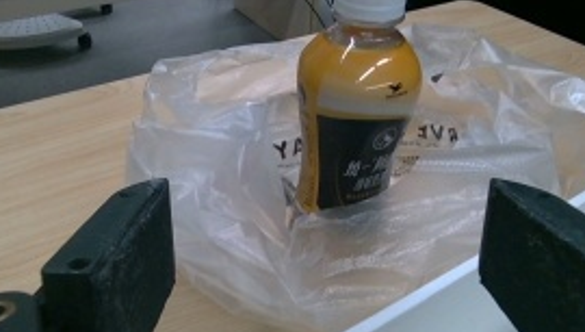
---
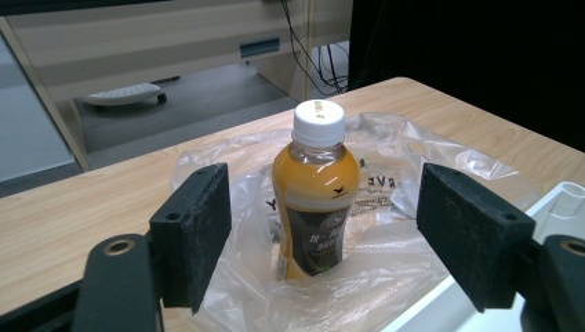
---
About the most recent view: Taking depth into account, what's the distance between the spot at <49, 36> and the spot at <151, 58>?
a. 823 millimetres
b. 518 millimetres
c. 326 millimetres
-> c
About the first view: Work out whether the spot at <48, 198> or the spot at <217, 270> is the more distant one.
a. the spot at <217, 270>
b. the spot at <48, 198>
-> b
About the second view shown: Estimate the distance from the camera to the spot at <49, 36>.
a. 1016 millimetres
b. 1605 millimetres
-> a
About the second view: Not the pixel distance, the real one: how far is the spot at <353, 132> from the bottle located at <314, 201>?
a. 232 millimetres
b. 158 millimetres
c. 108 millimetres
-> b
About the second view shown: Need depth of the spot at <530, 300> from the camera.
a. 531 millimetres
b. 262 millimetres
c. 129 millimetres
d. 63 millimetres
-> d
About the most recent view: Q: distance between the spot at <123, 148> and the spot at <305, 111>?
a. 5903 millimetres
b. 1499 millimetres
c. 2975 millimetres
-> b
